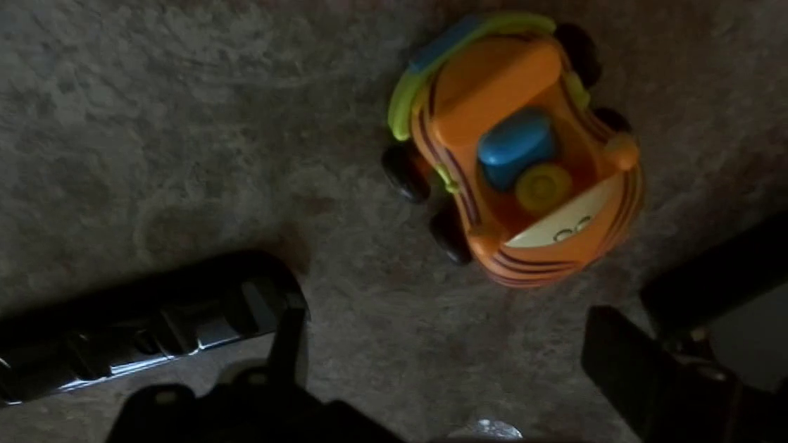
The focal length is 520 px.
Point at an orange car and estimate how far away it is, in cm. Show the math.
Location: (532, 156)
Opposite edges: (438, 38), (599, 256)
Span in pixels = √((599 − 438)² + (256 − 38)²) = 271 px
Real span ≈ 10.8 cm
Distance from the camera = focal length × real span / span in pixels = 520 × 10.8 / 271 = 20.7 cm
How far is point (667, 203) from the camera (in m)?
0.271
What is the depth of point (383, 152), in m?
0.245
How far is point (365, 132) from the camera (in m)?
0.240
